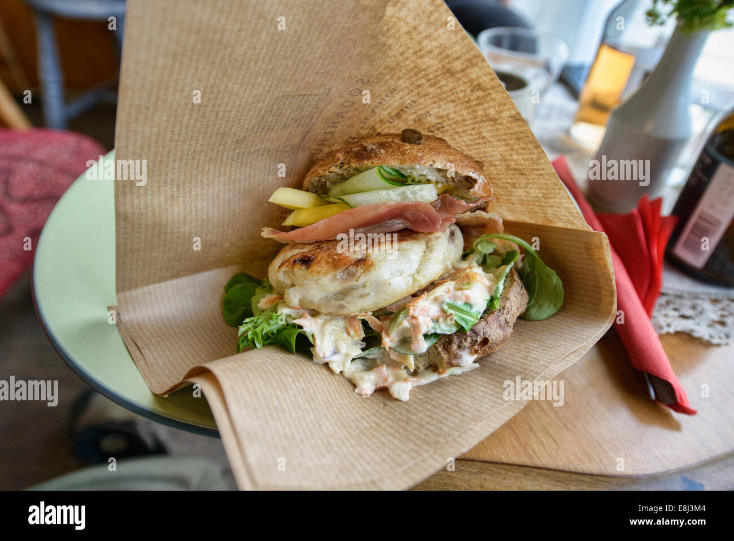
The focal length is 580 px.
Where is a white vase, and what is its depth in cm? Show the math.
Location: (647, 130)
Edge pixels: (608, 210), (699, 31)
Span in pixels = √((699 - 608)² + (210 - 31)²) = 201 px
Physical span ≈ 14.5 cm
Depth = focal length · physical span / span in pixels = 580 · 14.5 / 201 = 41.8 cm
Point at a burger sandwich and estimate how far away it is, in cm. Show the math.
Location: (393, 267)
Edge pixels: (226, 284), (537, 255)
Span in pixels = √((537 - 226)² + (284 - 255)²) = 312 px
Physical span ≈ 16.2 cm
Depth = focal length · physical span / span in pixels = 580 · 16.2 / 312 = 30.1 cm
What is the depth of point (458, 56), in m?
0.301
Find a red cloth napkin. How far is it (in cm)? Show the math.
Location: (636, 284)
Edge pixels: (562, 156), (674, 410)
Span in pixels = √((674 - 562)² + (410 - 156)²) = 278 px
Physical span ≈ 16.9 cm
Depth = focal length · physical span / span in pixels = 580 · 16.9 / 278 = 35.3 cm
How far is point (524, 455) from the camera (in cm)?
28.0
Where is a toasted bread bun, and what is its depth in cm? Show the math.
Location: (403, 159)
Edge pixels: (318, 161), (482, 167)
Span in pixels = √((482 - 318)² + (167 - 161)²) = 164 px
Physical span ≈ 8.8 cm
Depth = focal length · physical span / span in pixels = 580 · 8.8 / 164 = 31.1 cm
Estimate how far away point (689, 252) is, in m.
0.411
